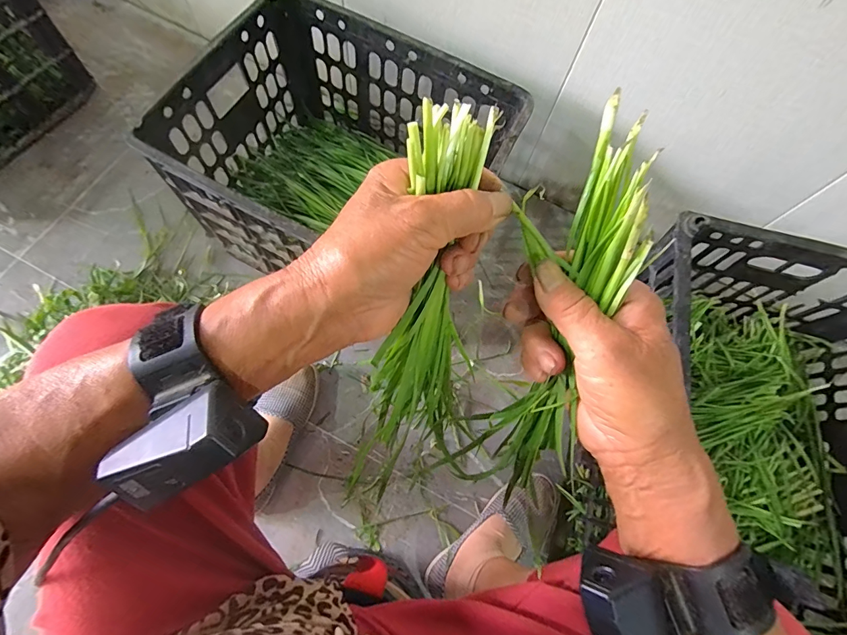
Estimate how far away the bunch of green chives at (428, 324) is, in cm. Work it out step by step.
Opposite edges: (443, 104), (381, 497)
Actual size ≈ 24.7 cm
Apparent size = √((443 − 381)² + (497 − 104)²) = 398 px
Focal length ≈ 410 px
Depth = focal length × actual size ÷ apparent size = 410 × 24.7 ÷ 398 = 25.4 cm
